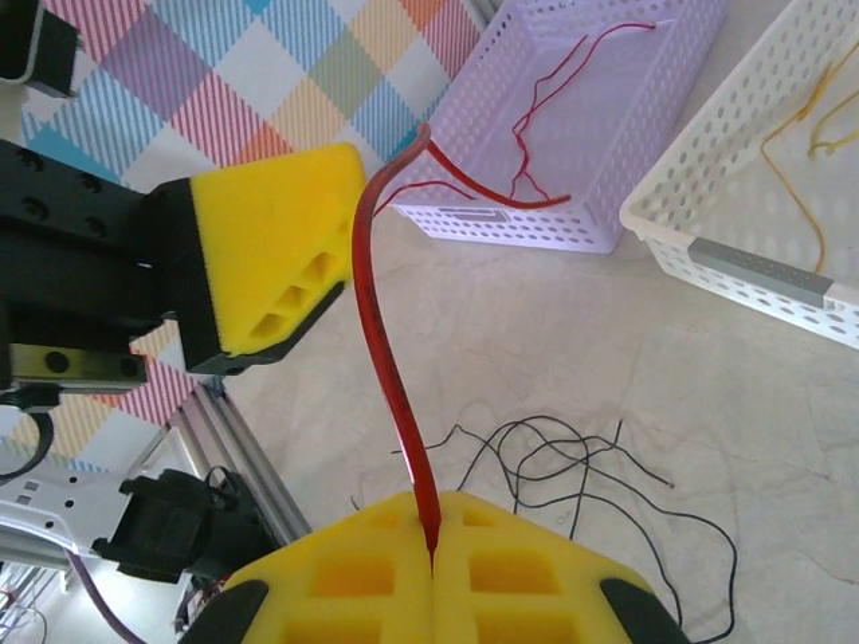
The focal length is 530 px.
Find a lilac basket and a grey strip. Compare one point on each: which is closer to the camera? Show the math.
Lilac basket: at (597, 137), depth ≈ 55.0 cm
Grey strip: at (807, 287), depth ≈ 27.7 cm
Depths: 27.7 < 55.0
Closer: grey strip
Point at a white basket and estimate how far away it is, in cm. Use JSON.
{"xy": [722, 227], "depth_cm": 41.3}
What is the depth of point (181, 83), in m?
0.631
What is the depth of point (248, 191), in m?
0.148
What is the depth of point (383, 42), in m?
0.758
